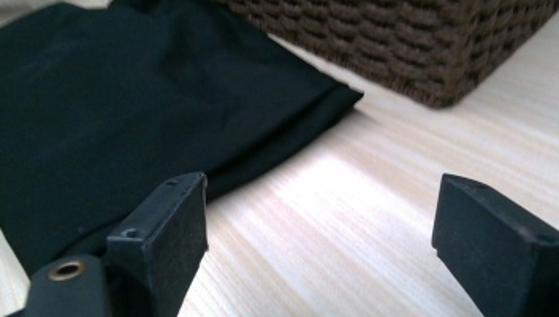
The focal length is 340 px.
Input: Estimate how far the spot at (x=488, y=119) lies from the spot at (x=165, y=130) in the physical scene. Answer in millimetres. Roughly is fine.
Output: ~180 millimeters
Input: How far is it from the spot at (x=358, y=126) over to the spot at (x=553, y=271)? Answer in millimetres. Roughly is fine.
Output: It comes to 147 millimeters.
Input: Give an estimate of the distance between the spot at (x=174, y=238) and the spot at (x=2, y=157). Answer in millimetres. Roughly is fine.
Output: That's roughly 176 millimeters.
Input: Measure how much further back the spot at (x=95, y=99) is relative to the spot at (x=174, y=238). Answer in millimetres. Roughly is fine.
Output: The spot at (x=95, y=99) sits 126 millimeters further back.
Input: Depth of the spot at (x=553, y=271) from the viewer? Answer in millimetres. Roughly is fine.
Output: It's roughly 64 millimeters from the lens.
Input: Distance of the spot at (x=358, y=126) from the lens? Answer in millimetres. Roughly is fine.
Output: I'd say 205 millimeters.
